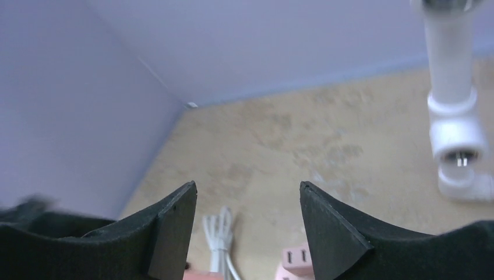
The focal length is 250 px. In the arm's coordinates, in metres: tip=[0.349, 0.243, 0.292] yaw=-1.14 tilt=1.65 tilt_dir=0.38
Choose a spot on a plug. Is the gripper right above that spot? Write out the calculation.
Plug: at (295, 259)
Spot straight below the gripper: below the picture
Error right in the picture ~ -0.045 m
Error up in the picture ~ 0.041 m
Picture right, in the arm's axes = (cos(yaw), sin(yaw)) = (cos(-1.14), sin(-1.14)) = (0.418, -0.909)
Picture up, in the arm's axes = (-sin(yaw), cos(yaw)) = (0.909, 0.418)
Move = error right * picture right + error up * picture up = -0.045 * (0.418, -0.909) + 0.041 * (0.909, 0.418) = (0.018, 0.058) m
Target = tip + move = (0.349, 0.243) + (0.018, 0.058) = (0.367, 0.301) m
Length of the move = sqrt(0.018**2 + 0.058**2) = 0.061 m
Lined up (within 0.02 m)? 0.061 >= 0.02, so no
